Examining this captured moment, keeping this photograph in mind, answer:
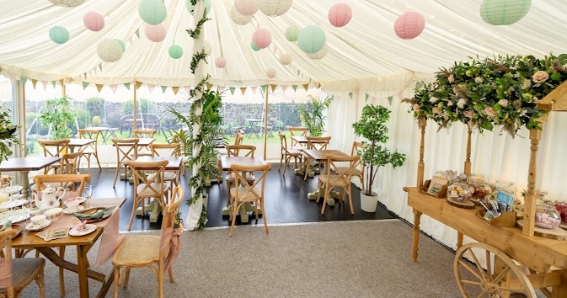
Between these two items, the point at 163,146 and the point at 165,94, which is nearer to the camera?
the point at 163,146

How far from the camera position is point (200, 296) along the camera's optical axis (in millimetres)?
2899

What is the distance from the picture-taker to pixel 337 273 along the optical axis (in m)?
3.49

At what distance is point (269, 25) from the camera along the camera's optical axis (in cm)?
541

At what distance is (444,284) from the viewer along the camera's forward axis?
11.1ft

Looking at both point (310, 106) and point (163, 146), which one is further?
point (310, 106)

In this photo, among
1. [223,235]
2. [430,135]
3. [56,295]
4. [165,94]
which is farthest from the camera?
[165,94]

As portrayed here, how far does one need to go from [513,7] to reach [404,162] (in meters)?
3.80

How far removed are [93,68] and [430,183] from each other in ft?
24.4

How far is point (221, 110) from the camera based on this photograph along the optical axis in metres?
9.84

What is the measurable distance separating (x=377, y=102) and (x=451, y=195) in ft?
11.9

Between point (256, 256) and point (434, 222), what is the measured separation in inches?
98.5

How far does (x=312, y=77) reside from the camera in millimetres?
8256

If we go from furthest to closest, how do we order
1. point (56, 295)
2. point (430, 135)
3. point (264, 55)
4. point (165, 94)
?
point (165, 94)
point (264, 55)
point (430, 135)
point (56, 295)

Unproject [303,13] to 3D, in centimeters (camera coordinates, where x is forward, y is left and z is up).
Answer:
(431, -23, 171)

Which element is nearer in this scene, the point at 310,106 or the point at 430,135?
the point at 430,135

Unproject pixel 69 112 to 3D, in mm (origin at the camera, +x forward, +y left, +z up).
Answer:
(7597, 5205, 889)

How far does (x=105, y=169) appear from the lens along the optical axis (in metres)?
8.07

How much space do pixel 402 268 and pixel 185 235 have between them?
105 inches

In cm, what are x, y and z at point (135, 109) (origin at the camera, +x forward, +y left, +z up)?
(864, 403, 108)

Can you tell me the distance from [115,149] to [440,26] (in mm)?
8075

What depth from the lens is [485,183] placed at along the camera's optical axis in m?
3.43

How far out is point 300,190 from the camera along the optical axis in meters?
6.77
